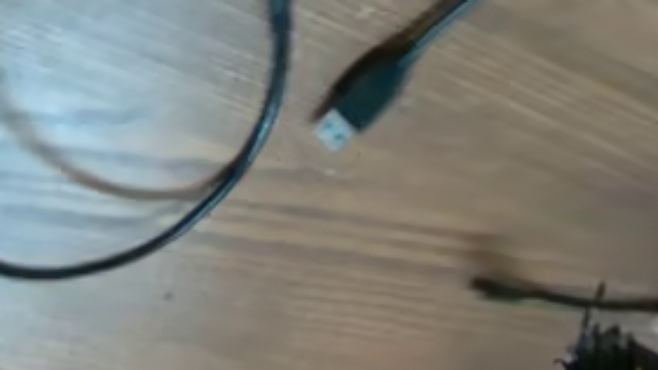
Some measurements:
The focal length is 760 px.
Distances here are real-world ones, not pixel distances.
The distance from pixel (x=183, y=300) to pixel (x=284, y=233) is 5.9 cm.
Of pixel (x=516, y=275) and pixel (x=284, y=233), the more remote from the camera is pixel (x=516, y=275).
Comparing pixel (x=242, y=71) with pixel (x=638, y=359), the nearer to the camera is pixel (x=638, y=359).
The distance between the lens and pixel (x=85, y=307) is 33.7 cm.
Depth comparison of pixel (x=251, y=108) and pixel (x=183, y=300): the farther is pixel (x=183, y=300).
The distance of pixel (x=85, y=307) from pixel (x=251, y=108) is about 12.7 cm.
